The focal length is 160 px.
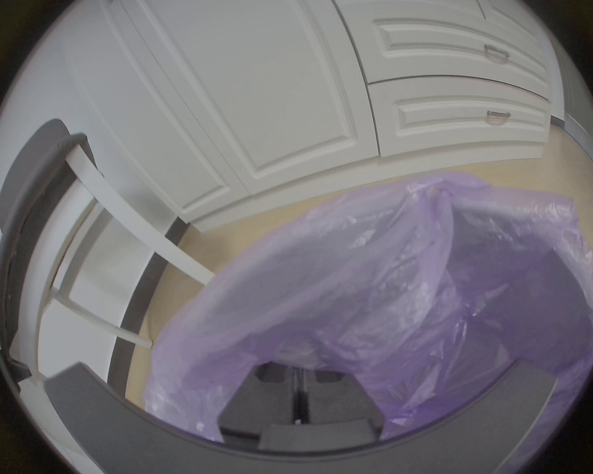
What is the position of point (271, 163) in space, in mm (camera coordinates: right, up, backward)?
(-68, 206, -421)

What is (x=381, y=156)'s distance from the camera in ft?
1.216

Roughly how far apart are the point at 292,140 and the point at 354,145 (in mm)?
155

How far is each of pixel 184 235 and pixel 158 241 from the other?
0.774m

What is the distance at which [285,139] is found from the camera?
0.363 m

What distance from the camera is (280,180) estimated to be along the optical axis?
458 mm

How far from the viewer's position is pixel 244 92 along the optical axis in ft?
0.896

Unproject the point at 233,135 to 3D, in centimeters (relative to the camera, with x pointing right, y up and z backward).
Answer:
(-16.2, 26.5, -35.6)

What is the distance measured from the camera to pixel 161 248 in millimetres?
188

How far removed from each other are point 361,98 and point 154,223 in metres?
1.000

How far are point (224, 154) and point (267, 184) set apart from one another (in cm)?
15.4

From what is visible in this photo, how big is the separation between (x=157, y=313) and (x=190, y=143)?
0.649m

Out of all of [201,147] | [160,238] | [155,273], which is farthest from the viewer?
[155,273]

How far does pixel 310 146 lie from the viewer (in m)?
0.371

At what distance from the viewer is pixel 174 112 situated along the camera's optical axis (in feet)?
0.955

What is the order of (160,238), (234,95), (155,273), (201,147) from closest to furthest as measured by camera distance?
1. (160,238)
2. (234,95)
3. (201,147)
4. (155,273)

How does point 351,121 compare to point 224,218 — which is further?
point 224,218

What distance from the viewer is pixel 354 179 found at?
0.439 meters

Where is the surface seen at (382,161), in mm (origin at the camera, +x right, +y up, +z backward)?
(236, 205, -381)

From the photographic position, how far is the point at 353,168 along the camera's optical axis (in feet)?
1.350

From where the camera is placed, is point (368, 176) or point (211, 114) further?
point (368, 176)

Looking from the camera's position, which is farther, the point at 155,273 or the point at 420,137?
the point at 155,273

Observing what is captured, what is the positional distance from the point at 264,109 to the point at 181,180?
38.2 cm
